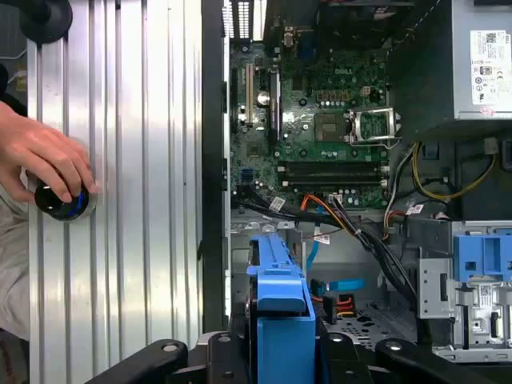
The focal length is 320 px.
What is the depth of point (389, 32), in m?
0.393
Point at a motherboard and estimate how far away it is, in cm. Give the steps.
Pixel: (299, 158)
Edges: (309, 59), (309, 193)
Apparent span = 193 - 59 = 134 px
Real span ~ 19.8 cm
Depth = focal length * real span / apparent span = 320 * 19.8 / 134 = 47.3 cm
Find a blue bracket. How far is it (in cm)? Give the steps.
Pixel: (285, 332)
Edges: (258, 311), (312, 306)
Apparent span = sqrt((312 - 258)**2 + (311 - 306)**2) = 54 px
Real span ~ 2.0 cm
Depth = focal length * real span / apparent span = 320 * 2.0 / 54 = 11.9 cm
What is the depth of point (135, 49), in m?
0.478
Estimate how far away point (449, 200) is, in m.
0.424
